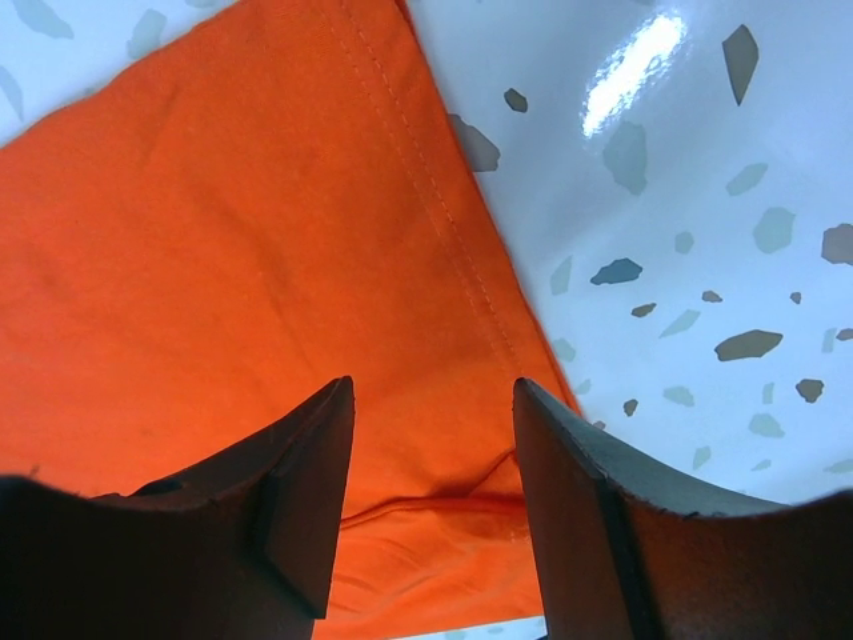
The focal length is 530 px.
The TCP must translate sideways to align with the orange cloth seen at 253,223, by 2.3 in left.
To be level with the orange cloth seen at 253,223, the gripper must still advance 2.2 in.
